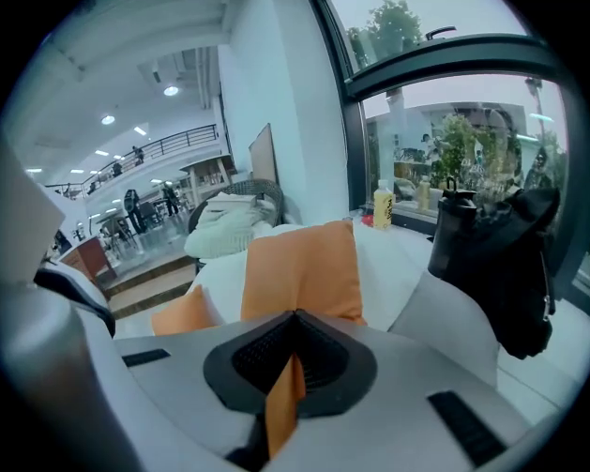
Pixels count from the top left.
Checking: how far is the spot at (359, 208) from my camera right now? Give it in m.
Roughly 0.710 m.

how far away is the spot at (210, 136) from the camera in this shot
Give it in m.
Roughly 4.863 m.

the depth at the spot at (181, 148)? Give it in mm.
Roughly 4500 mm.

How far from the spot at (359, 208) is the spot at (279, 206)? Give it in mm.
Roughly 426 mm.

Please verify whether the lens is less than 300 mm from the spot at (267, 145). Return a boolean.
False

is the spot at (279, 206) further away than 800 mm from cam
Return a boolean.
False

